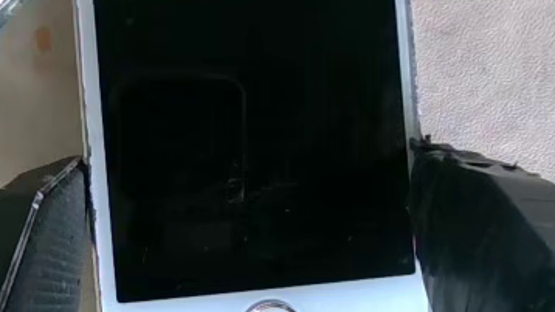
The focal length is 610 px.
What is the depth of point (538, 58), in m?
0.111
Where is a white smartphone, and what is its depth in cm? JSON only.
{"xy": [245, 44], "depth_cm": 9.7}
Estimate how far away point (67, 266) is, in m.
0.089
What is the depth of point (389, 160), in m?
0.098
